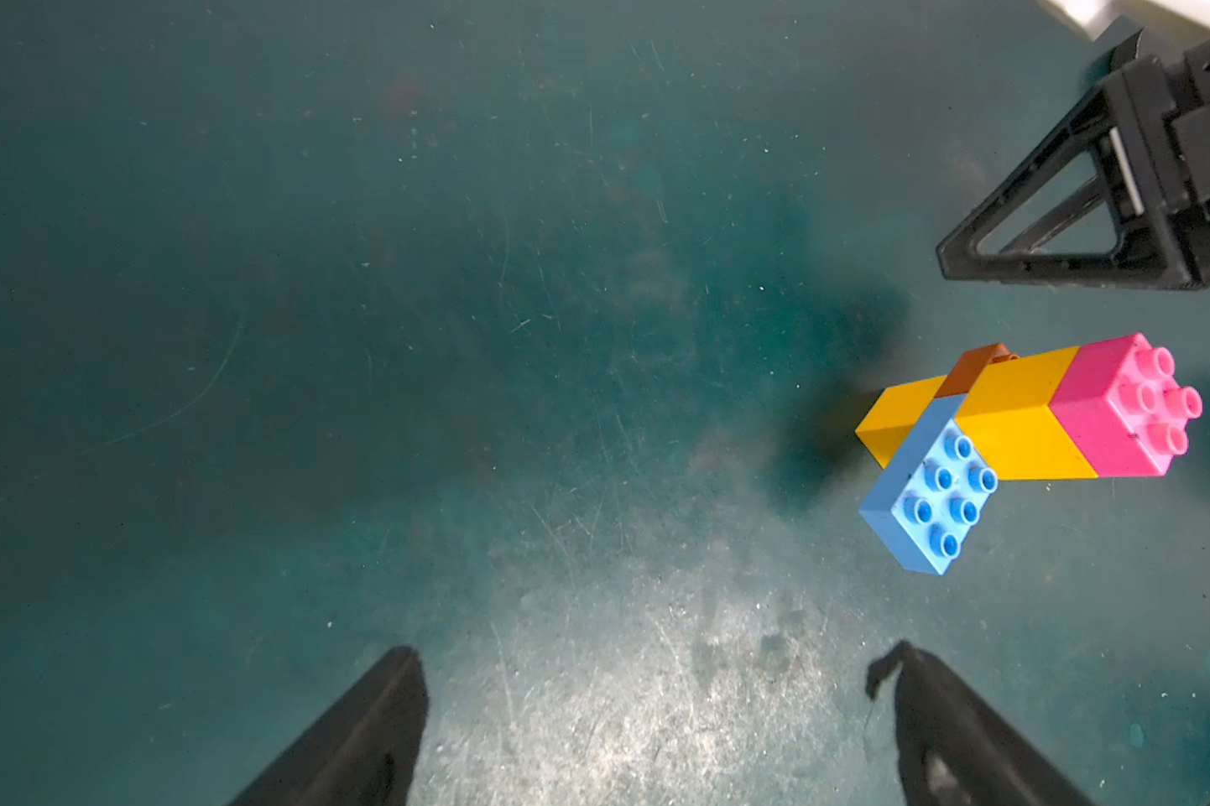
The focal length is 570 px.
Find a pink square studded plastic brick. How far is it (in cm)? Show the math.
Position in the image: (1121, 404)
Edge pixels: (1076, 444), (1173, 374)
Span in pixels = √((1173 − 1076)² + (444 − 374)²) = 120 px
True span ≈ 3.8 cm
Distance from the camera = focal length × true span ÷ span in pixels = 570 × 3.8 ÷ 120 = 18.1 cm
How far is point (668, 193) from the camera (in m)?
0.259
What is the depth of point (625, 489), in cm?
22.5
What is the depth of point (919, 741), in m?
0.088
